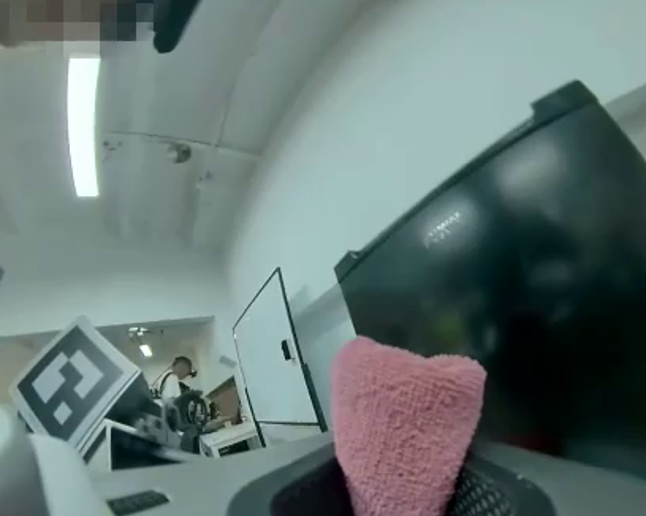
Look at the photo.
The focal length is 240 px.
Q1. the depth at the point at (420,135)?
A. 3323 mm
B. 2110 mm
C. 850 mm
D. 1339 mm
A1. C. 850 mm

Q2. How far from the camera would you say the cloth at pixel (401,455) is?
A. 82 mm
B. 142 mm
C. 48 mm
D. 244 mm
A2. C. 48 mm

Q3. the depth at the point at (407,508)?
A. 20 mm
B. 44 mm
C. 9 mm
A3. B. 44 mm

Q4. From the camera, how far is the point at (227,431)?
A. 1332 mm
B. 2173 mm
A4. B. 2173 mm

